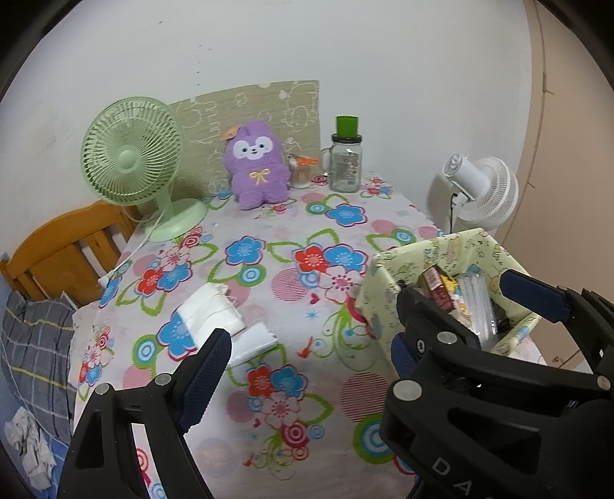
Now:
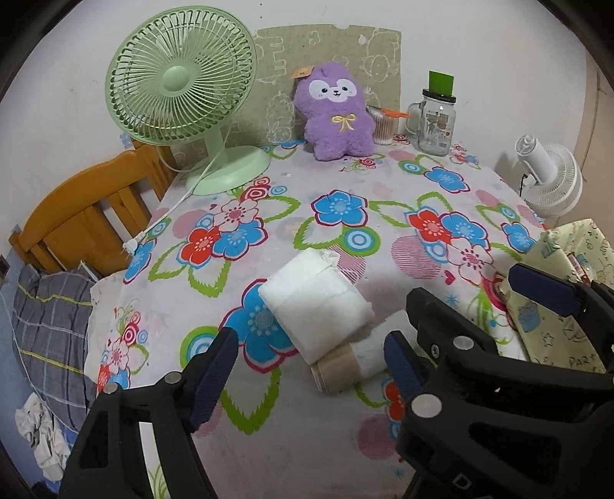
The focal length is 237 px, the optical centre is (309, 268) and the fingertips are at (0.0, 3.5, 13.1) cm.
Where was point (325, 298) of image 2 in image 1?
[209, 314]
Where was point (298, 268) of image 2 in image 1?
[199, 296]
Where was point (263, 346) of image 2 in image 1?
[179, 346]
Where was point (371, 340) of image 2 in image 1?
[239, 342]
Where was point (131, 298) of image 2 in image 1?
[104, 318]
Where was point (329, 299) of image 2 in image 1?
[211, 315]
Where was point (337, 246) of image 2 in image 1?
[234, 280]
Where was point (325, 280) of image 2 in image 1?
[212, 303]
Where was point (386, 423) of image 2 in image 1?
[245, 398]
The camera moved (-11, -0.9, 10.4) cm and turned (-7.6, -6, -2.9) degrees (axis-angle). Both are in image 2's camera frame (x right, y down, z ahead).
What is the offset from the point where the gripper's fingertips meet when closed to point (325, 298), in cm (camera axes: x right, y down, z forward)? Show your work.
Same point in image 1: (209, 314)
Lens distortion: too large to triangulate
Depth by eye ~ 19.1 cm
Right of the camera = (x - centre x) * depth / focal length = (325 - 309) * 19.1 / 237 = 1.3 cm
Down from the camera = (y - centre y) * depth / focal length = (298 - 268) * 19.1 / 237 = 2.4 cm
Offset = (right, down, depth) - fingertips = (1.3, 2.4, 19.1) - (0.0, 3.5, 13.1) = (1.3, -1.1, 6.0) cm
If I closed now, would that point be between the fingertips? no
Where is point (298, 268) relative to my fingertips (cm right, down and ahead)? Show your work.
Same point in image 1: (199, 296)
Lens distortion: too large to triangulate
Depth by eye ~ 21.1 cm
Right of the camera = (x - centre x) * depth / focal length = (298 - 309) * 21.1 / 237 = -1.0 cm
Down from the camera = (y - centre y) * depth / focal length = (268 - 268) * 21.1 / 237 = 0.0 cm
Offset = (right, down, depth) - fingertips = (-1.0, 0.0, 21.1) - (0.0, 3.5, 13.1) = (-1.0, -3.5, 8.0) cm
If I closed now, would that point be between the fingertips? no
